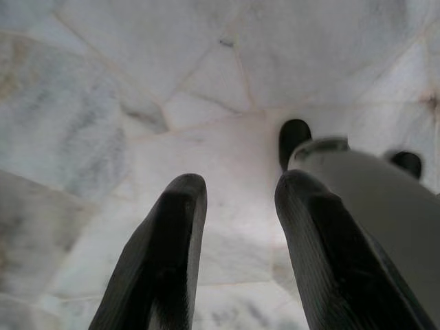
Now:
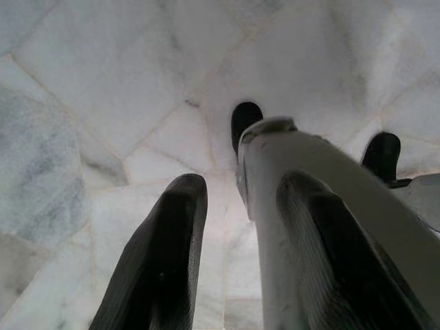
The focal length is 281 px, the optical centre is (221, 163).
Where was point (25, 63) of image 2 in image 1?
[68, 19]
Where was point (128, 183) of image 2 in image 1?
[168, 130]
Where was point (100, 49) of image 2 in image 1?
out of view
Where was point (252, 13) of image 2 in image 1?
out of view
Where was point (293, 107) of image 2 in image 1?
[329, 37]
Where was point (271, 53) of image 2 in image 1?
out of view
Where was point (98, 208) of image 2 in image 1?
[139, 158]
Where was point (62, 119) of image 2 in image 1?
[103, 70]
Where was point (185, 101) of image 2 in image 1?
[219, 41]
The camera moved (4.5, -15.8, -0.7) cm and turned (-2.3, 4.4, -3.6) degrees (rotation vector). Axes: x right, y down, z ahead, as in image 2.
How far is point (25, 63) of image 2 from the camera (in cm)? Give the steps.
In image 1: (68, 19)
Lens distortion: small
With the camera's turn undone = (68, 19) rotated by (2.3, -4.4, 3.6) degrees = (45, -13)
Disparity in y = -13 - 63 = -76 px
Pixels from centre = -13 - 163 = -176 px
Depth = (focal length × move down - pixels from centre × move ahead) / disparity = (281 × (-15.8) - (-176) × (-0.7)) / (-76) = (-4439.8 - 123.2) / (-76) = -4563 / (-76) = 60.0 cm
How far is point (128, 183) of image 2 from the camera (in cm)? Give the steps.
In image 1: (168, 130)
Lens distortion: small
With the camera's turn undone = (168, 130) rotated by (2.3, -4.4, 3.6) degrees = (148, 114)
Disparity in y = 114 - 183 = -69 px
Pixels from centre = 114 - 163 = -49 px
Depth = (focal length × move down - pixels from centre × move ahead) / disparity = (281 × (-15.8) - (-49) × (-0.7)) / (-69) = (-4439.8 - 34.3) / (-69) = -4474.1 / (-69) = 64.8 cm
